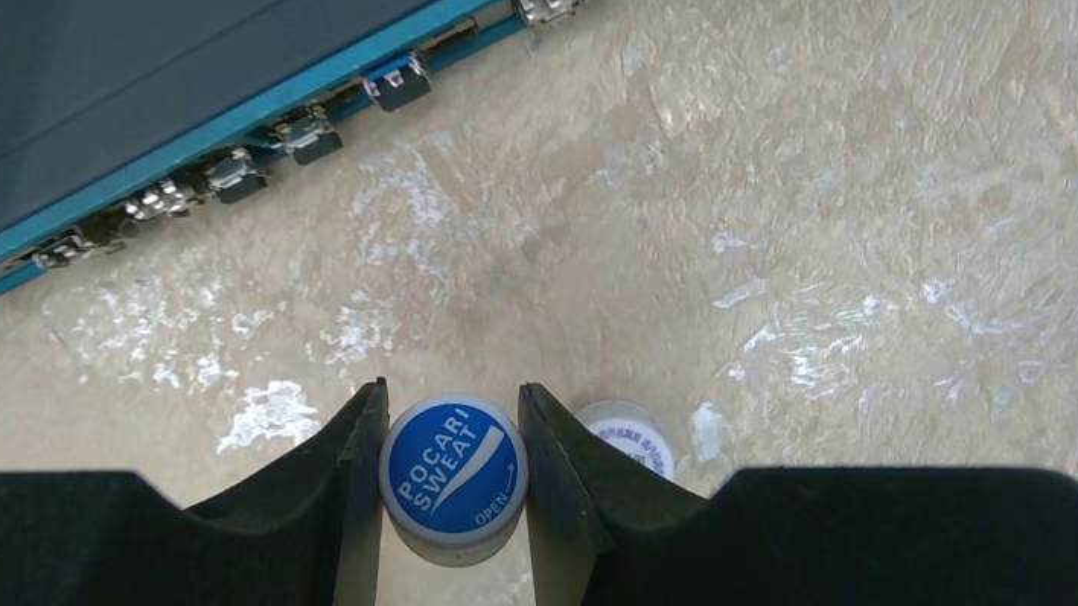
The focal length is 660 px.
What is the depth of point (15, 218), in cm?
15.5
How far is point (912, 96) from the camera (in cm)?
16.7
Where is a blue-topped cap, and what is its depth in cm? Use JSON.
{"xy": [456, 475], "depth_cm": 11.1}
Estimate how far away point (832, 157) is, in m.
0.171
